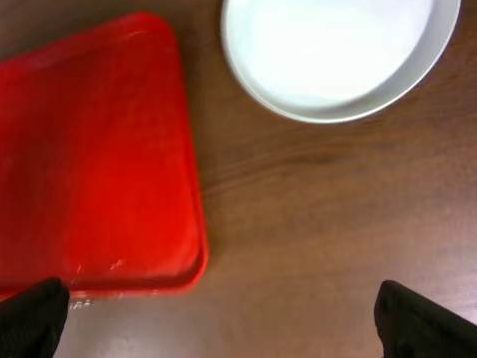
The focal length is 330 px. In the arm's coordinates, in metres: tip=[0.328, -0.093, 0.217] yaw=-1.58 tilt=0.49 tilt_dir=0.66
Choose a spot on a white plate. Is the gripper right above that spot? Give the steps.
White plate: at (330, 55)
Going straight down, the gripper lands at: (296, 200)
Offset right in the image ≈ 0.029 m
Offset up in the image ≈ 0.135 m
Image right, in the arm's axes = (cos(yaw), sin(yaw)) = (cos(-1.58), sin(-1.58)) = (-0.009, -1.000)
Image up, in the arm's axes = (-sin(yaw), cos(yaw)) = (1.000, -0.009)
Move = offset right × image right + offset up × image up = 0.029 × (-0.009, -1.000) + 0.135 × (1.000, -0.009) = (0.135, -0.030) m
New position = tip + move = (0.328, -0.093) + (0.135, -0.030) = (0.463, -0.123) m
Distance to move = √(0.135² + (-0.030)²) = 0.138 m
Lined up (within 0.02 m)? 0.138 ≥ 0.02, so no
